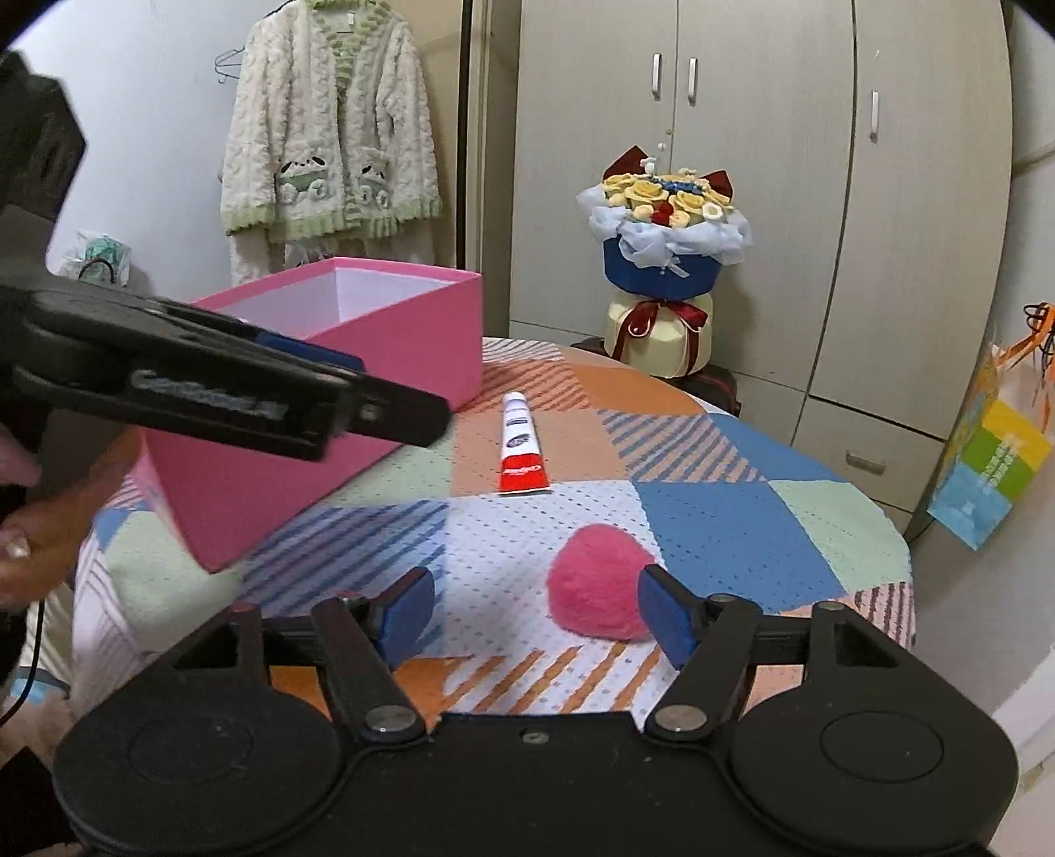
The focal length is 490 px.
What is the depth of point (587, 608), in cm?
21.6
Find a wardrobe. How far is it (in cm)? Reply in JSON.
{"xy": [858, 123], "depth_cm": 58.0}
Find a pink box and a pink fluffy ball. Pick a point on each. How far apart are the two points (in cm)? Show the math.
Pink box: pixel (412, 322), depth ≈ 33.0 cm
Pink fluffy ball: pixel (591, 581), depth ≈ 21.7 cm
Gap across the image ≈ 18.9 cm
Depth gap = 33.0 − 21.7 = 11.3 cm
Distance = √(gap across the image² + depth gap²) = √(18.9² + 11.3²) = 22.0 cm
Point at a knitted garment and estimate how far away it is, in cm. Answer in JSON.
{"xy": [331, 149], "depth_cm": 87.8}
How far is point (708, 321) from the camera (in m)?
0.80
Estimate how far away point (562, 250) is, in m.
1.01
